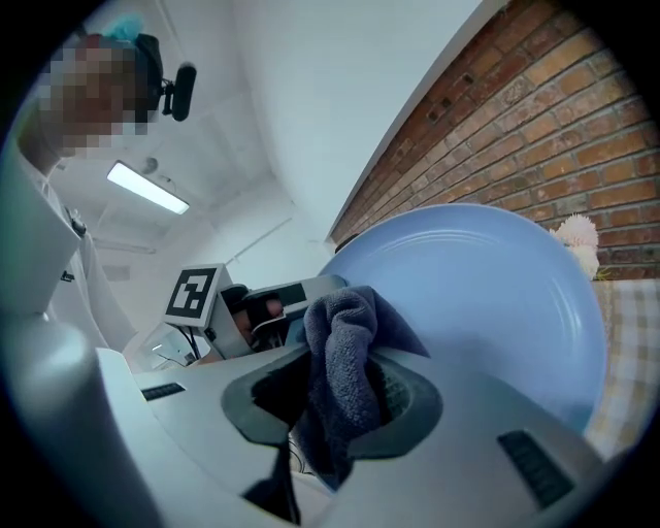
The distance between the lens and pixel (207, 188) is 2.2 meters.
The distance between the lens and pixel (349, 295) is 0.1 meters.
The distance between the lens and pixel (297, 143) is 1.2 meters.
The distance between the lens and pixel (209, 318) is 0.1 meters.
The distance between the lens and pixel (220, 258) is 2.7 meters.
The distance between the lens and pixel (228, 177) is 2.4 meters.
The range from the camera to pixel (282, 160) is 1.9 meters.
